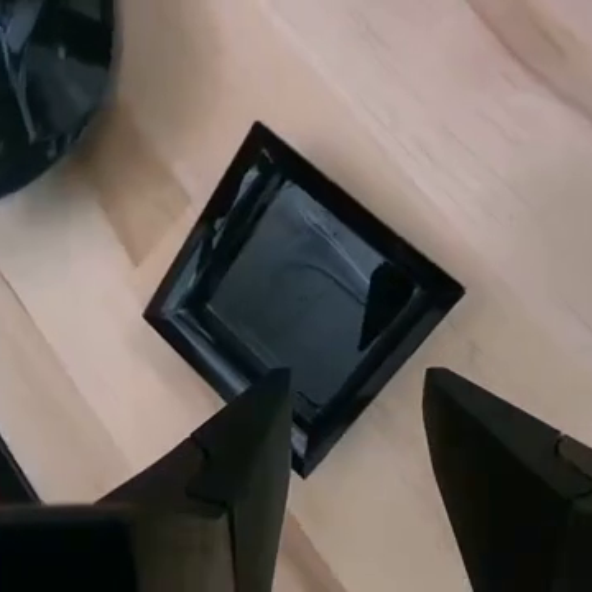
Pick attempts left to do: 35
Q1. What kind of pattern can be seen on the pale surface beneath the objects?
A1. The surface has a wood grain pattern with visible seams between the boards.

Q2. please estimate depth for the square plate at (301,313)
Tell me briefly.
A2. The square plate at (301,313) appears at a camera distance of 14.1 cm.

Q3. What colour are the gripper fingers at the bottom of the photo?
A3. The gripper fingers are black.

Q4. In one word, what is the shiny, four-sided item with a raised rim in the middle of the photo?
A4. Plate

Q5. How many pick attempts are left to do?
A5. 35 pick attempts

